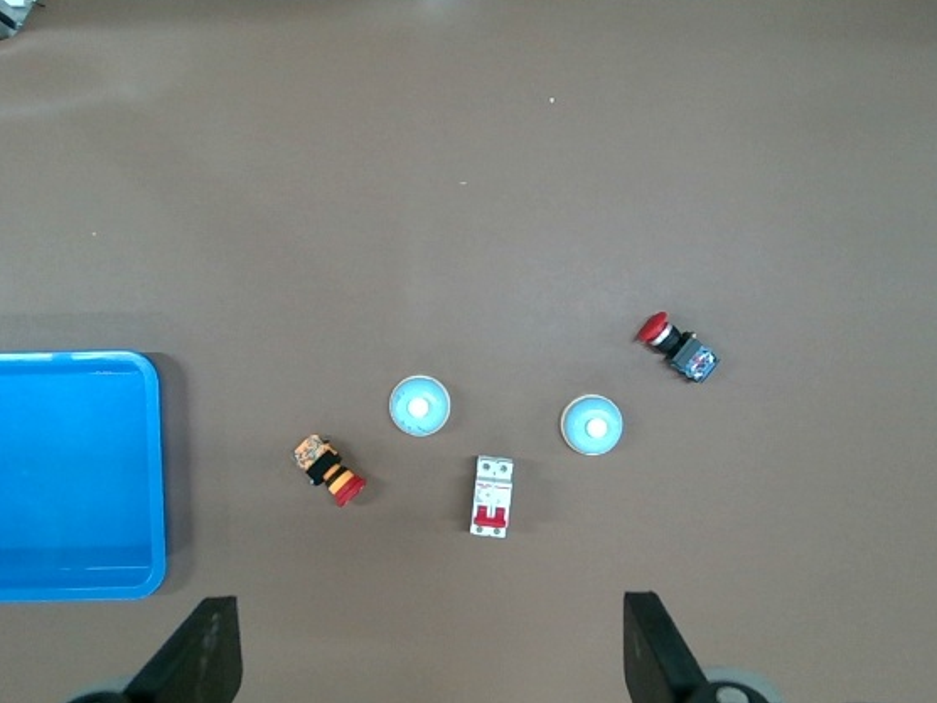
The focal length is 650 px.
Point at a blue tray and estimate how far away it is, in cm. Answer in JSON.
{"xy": [44, 440], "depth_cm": 70.9}
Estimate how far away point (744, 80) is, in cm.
68.5
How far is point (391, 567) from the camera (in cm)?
70.6
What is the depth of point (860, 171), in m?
0.683
